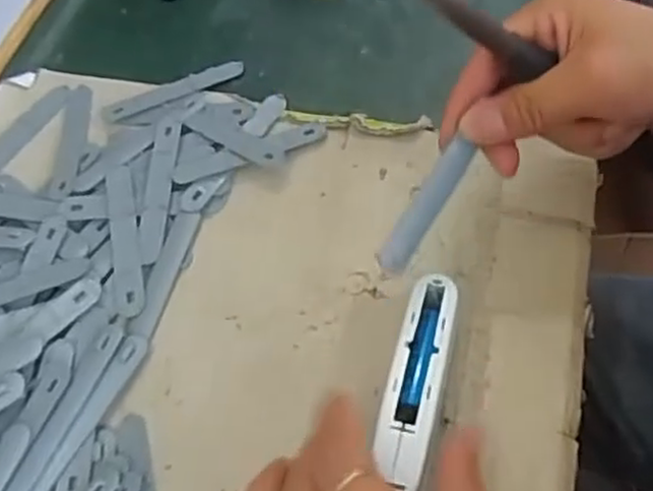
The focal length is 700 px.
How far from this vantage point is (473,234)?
0.393 m

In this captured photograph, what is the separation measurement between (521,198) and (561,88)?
0.389 ft

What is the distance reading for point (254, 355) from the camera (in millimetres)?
394

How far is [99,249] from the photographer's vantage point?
43.4cm

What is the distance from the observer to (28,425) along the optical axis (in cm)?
38.4

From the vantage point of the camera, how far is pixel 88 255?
0.431 meters

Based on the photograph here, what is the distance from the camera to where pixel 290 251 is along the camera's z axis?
41.4 centimetres

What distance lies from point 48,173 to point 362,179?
19.8 cm

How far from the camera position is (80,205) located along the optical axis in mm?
443

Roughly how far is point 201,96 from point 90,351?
0.174 m

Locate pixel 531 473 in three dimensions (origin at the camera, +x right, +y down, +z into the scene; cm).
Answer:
(9.9, 10.3, 34.0)

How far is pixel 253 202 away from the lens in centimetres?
43.1

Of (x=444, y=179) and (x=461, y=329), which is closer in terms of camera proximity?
(x=444, y=179)

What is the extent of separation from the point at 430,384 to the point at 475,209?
11.4 centimetres

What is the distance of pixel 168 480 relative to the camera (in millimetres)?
376

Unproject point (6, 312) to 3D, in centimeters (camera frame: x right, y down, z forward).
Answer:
(-16.5, 3.0, 41.4)

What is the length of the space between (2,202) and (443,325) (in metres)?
0.282

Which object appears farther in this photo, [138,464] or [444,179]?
[138,464]

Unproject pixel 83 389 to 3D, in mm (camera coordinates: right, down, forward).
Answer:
(-117, 67, 393)

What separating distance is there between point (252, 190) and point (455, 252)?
0.129 m
